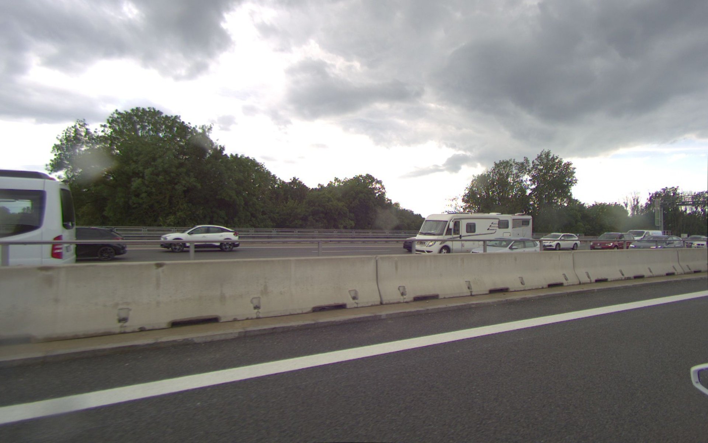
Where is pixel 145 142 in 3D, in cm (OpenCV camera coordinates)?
(-2590, -964, 4453)

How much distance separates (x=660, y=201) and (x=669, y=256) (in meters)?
72.7

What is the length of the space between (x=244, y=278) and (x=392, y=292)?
262 centimetres

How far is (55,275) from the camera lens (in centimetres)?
435

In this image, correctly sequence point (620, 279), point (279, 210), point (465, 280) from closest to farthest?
1. point (465, 280)
2. point (620, 279)
3. point (279, 210)

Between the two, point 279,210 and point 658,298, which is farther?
point 279,210

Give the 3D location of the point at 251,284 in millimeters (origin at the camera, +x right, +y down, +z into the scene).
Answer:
(-1584, 860, 5449)

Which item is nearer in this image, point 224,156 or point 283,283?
point 283,283

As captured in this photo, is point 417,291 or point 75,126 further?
point 75,126

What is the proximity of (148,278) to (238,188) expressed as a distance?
1965 inches

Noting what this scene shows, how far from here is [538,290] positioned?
8.16m

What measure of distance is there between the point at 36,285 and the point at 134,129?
5134cm

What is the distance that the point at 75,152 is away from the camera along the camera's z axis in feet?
154

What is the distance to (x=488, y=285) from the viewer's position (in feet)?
25.3

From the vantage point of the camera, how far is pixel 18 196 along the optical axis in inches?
393

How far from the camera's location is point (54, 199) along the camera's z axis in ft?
34.1

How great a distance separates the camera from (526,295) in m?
7.57

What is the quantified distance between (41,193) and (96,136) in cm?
4595

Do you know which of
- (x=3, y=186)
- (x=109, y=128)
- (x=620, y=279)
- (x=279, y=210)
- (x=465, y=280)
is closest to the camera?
(x=465, y=280)

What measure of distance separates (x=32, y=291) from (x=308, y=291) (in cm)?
340

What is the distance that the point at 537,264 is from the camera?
347 inches

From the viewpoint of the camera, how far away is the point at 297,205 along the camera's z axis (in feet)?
241

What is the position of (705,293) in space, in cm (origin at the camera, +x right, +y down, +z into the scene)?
(814, 155, 847)
